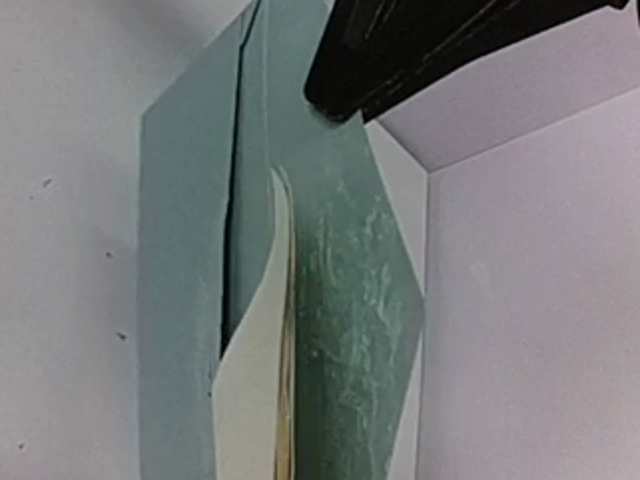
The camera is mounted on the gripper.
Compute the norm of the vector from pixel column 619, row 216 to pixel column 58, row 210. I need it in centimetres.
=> 52.6 centimetres
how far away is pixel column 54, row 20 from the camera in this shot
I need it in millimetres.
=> 447 millimetres
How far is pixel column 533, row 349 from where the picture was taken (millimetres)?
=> 645 millimetres
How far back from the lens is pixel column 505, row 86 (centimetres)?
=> 72.8 centimetres
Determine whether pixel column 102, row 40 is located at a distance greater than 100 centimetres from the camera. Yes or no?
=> No
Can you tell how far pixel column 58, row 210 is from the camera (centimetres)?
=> 41.1 centimetres
